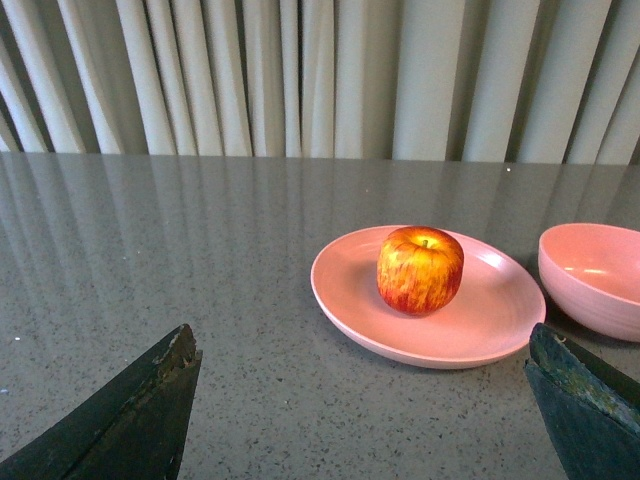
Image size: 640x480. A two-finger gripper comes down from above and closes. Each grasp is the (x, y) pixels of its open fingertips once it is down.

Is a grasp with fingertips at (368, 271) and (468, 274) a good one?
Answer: Yes

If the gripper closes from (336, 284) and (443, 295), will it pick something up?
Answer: No

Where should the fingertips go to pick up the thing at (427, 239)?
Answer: [[365, 265], [474, 282]]

